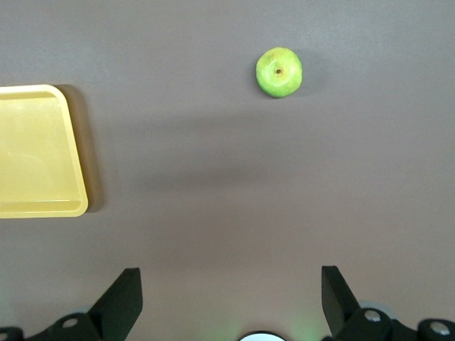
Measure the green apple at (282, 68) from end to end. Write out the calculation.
Real size ~ 7.4 cm
Edge pixels: (262, 89), (296, 55)
Size in the image = sqrt((296 - 262)**2 + (89 - 55)**2) = 48 px
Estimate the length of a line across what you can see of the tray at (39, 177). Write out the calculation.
Real size ~ 26.5 cm
Edge pixels: (40, 85), (42, 217)
Size in the image = sqrt((42 - 40)**2 + (217 - 85)**2) = 132 px
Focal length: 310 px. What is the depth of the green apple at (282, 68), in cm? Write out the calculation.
Depth = focal length * real size / size in the image = 310 * 7.4 / 48 = 47.8 cm
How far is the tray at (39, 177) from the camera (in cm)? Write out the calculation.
Depth = focal length * real size / size in the image = 310 * 26.5 / 132 = 62.2 cm
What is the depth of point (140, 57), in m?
0.551
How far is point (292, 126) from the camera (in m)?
0.565
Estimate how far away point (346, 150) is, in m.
0.569
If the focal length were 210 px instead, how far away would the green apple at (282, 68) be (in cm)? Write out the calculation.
Depth = focal length * real size / size in the image = 210 * 7.4 / 48 = 32.4 cm
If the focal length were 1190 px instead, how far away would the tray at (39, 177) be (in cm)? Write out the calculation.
Depth = focal length * real size / size in the image = 1190 * 26.5 / 132 = 238.9 cm
